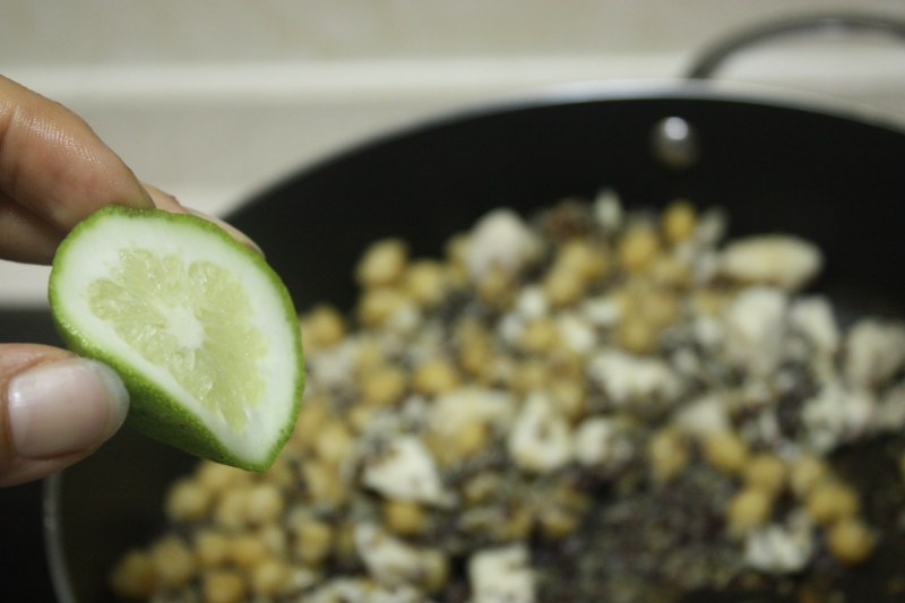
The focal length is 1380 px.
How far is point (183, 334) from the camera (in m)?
0.167
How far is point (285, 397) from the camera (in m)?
0.171
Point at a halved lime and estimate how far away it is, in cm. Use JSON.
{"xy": [184, 330], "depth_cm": 16.7}
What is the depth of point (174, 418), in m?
0.164
